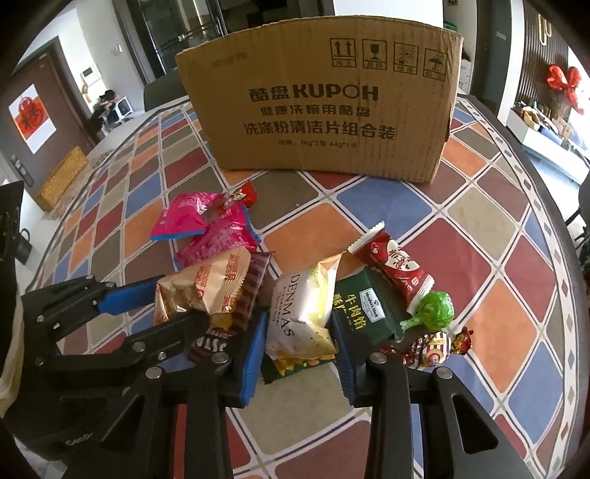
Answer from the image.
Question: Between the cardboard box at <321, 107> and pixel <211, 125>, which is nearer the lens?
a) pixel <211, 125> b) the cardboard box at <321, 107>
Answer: b) the cardboard box at <321, 107>

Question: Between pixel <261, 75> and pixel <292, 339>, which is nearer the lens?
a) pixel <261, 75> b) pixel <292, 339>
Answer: b) pixel <292, 339>

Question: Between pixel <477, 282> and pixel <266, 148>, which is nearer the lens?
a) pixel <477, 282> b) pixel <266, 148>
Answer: a) pixel <477, 282>

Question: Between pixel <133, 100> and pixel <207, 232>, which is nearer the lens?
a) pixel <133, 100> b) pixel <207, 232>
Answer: b) pixel <207, 232>

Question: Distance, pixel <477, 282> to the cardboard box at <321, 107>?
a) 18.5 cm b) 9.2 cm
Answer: a) 18.5 cm

